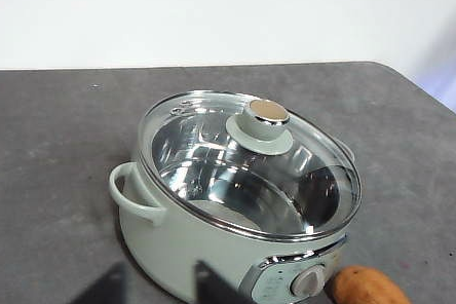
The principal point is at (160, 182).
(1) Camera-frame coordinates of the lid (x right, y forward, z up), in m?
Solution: [0.073, 0.573, 0.021]
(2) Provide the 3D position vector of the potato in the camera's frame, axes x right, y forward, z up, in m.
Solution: [0.220, 0.491, -0.124]
